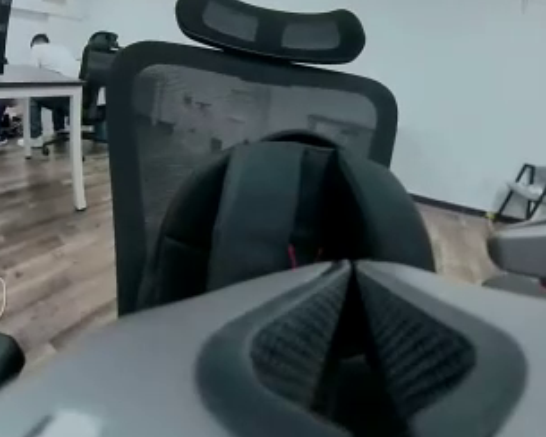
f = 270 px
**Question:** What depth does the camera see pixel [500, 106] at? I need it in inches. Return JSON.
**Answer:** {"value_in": 64.6}

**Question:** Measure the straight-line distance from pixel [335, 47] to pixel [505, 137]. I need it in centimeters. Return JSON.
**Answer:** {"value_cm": 230.7}

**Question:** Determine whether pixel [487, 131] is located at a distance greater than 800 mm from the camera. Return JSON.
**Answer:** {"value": true}

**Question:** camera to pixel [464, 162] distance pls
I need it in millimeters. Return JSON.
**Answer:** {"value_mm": 1989}

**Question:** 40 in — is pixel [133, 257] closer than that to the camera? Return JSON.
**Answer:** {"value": true}

